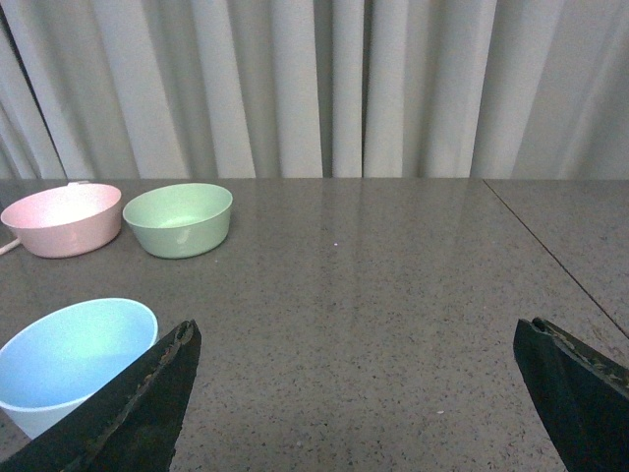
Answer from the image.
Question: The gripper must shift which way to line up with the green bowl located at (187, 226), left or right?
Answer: Left

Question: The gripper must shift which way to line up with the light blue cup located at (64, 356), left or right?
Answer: Left

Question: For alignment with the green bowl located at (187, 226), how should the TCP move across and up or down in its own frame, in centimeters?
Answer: 13.7 centimeters to the left, 11.4 centimeters down

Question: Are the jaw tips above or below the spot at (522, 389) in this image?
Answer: Above

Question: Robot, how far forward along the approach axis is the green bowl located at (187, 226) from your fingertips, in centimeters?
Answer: Roughly 27.0 centimeters

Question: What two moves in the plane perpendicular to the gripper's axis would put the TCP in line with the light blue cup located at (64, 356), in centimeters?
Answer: 15.9 centimeters to the left, 10.7 centimeters down

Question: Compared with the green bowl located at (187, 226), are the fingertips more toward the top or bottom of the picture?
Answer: Bottom

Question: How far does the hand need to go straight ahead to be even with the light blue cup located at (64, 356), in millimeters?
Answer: Roughly 90 millimeters

